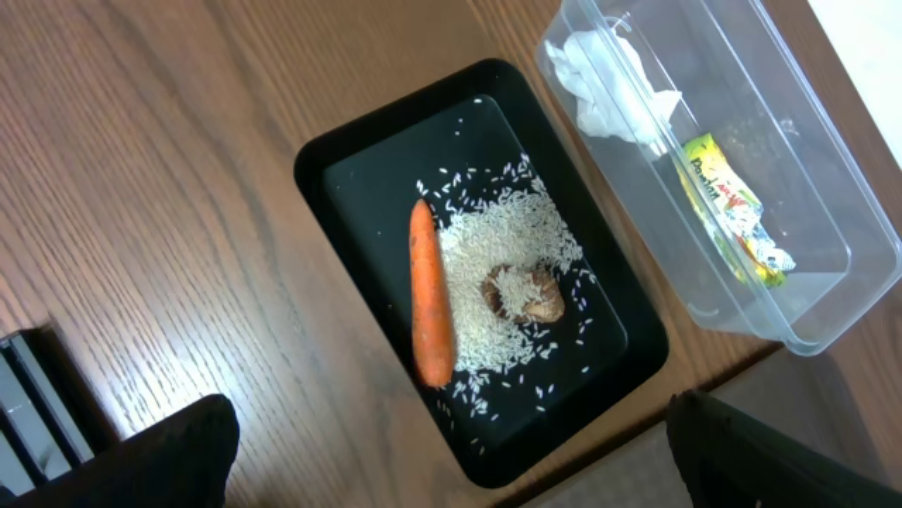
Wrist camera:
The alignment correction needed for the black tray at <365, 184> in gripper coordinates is 0.068m left and 0.033m down.
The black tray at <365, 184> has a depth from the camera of 0.349m.
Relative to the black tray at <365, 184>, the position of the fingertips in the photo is lower.
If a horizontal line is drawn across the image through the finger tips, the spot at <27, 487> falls below it.
